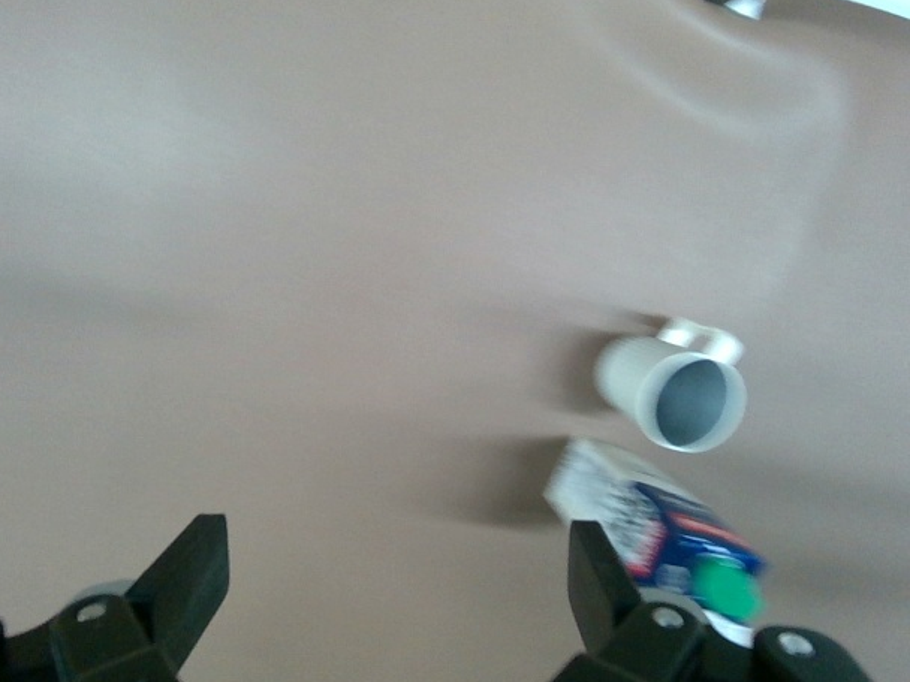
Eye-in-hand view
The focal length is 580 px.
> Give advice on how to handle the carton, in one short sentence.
Grip it gently by its sides so that it isn't crushed.
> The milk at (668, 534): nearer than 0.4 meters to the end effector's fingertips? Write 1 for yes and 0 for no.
1
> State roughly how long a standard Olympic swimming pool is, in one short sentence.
An Olympic swimming pool is 50 metres long.
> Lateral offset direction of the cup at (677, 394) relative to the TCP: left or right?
right
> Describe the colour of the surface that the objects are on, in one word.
Beige
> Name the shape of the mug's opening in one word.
Round
